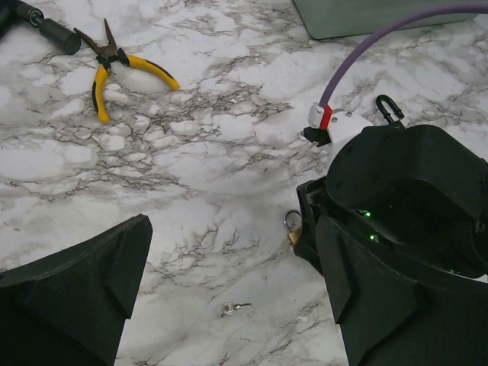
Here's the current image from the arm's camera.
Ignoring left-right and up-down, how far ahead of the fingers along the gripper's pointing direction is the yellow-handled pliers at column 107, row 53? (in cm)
31.2 centimetres
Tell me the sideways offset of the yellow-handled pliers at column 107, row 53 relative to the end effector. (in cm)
18.0 centimetres left
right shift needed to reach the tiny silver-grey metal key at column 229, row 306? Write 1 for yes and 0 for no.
0
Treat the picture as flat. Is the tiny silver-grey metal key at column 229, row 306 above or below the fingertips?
below
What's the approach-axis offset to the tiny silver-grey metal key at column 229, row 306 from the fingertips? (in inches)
1.4 inches
